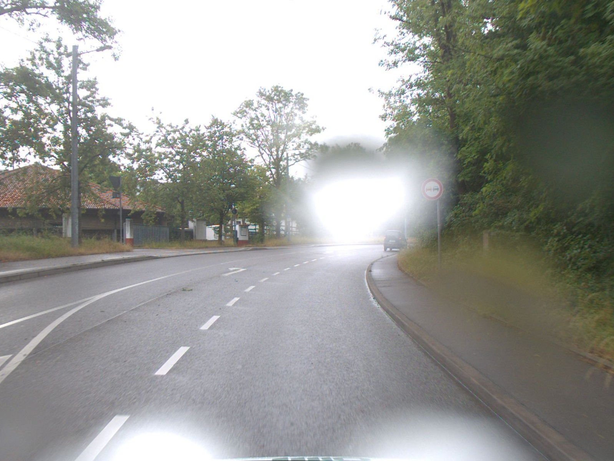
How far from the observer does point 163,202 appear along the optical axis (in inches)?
1544

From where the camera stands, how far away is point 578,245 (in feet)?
37.3

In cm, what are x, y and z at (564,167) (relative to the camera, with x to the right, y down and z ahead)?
(429, -100, 1047)

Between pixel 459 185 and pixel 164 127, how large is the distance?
84.9 ft

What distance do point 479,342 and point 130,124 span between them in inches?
939

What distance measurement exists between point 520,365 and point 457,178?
1492 cm

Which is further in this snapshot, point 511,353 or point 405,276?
point 405,276

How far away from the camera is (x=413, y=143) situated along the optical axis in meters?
19.4

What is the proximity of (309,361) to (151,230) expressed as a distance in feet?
121

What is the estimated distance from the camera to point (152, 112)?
41481 millimetres

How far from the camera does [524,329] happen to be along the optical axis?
876 centimetres

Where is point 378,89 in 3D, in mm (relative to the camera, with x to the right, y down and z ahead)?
(2448, -4594, 21257)

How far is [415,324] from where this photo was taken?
32.2 feet

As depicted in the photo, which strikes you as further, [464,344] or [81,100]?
[81,100]

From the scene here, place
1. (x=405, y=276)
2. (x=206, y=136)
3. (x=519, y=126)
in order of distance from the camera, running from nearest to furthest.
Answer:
(x=519, y=126)
(x=405, y=276)
(x=206, y=136)

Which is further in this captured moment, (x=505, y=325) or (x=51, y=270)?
(x=51, y=270)

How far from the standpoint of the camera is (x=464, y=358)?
7.11 m

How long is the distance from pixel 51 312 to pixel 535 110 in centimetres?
873

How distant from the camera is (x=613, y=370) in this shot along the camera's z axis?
6.21 metres

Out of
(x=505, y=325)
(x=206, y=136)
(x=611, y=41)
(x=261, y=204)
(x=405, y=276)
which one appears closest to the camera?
(x=611, y=41)

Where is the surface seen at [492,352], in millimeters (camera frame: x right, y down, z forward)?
(2158, 1356, 7286)

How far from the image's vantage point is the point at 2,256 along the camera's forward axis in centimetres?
2072

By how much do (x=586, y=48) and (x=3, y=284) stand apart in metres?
13.3
